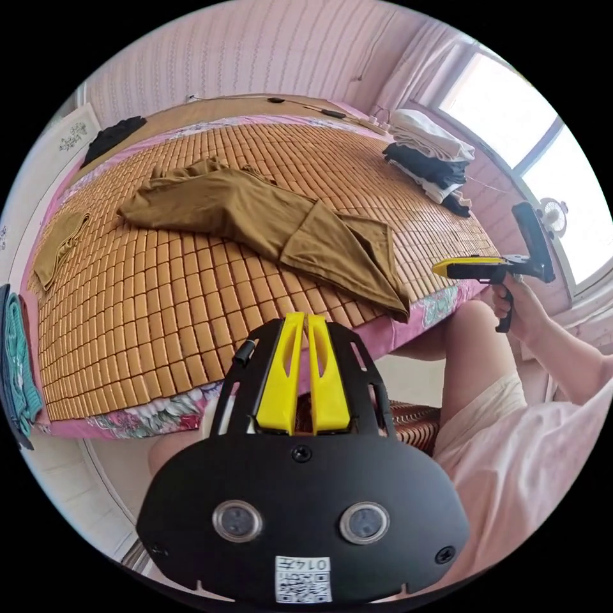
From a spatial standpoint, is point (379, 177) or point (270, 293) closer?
point (270, 293)

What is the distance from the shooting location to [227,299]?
0.843 ft

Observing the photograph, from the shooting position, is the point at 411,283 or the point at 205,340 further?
the point at 411,283

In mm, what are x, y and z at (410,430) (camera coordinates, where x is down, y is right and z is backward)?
(239, 207, -285)

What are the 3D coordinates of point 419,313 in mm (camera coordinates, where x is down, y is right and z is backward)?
(1, 243, -350)

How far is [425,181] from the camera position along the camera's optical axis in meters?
0.511

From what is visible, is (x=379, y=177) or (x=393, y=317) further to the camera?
(x=379, y=177)

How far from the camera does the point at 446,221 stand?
1.703 ft

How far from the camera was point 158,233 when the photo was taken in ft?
0.851

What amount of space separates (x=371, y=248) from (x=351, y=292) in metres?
0.121

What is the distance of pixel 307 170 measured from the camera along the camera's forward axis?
0.416m

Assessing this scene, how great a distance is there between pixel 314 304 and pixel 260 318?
0.088 meters

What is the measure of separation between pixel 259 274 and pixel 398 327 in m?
0.275

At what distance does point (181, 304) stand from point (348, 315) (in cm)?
27.0

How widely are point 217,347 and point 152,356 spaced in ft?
0.354

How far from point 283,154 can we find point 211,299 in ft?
1.650

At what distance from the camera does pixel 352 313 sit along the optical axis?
297 mm

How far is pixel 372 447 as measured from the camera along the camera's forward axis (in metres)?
0.047

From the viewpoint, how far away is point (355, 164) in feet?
1.625

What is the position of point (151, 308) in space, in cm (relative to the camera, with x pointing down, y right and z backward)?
(-0.8, -25.0, -22.1)

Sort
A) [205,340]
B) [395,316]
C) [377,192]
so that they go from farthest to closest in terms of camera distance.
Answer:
[377,192], [395,316], [205,340]

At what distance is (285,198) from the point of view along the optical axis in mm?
354

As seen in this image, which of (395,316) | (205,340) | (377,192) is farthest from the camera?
(377,192)
